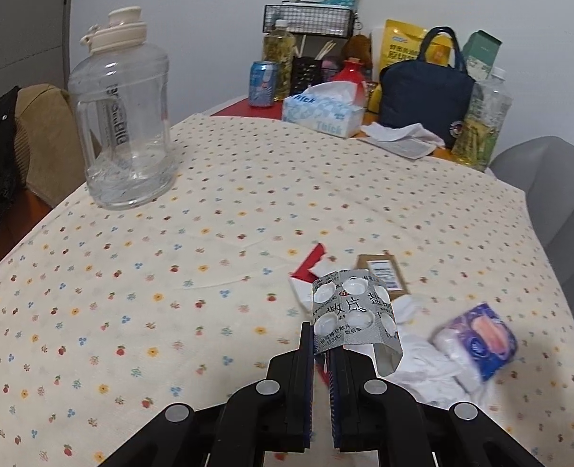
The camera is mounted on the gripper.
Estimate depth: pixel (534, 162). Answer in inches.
20.8 in
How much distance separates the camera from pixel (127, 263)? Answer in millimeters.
241 mm
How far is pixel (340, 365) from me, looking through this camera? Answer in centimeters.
8.6 cm
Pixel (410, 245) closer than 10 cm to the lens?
no
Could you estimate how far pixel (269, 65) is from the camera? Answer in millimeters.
602 mm
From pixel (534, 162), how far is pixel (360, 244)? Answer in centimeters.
63.2 cm
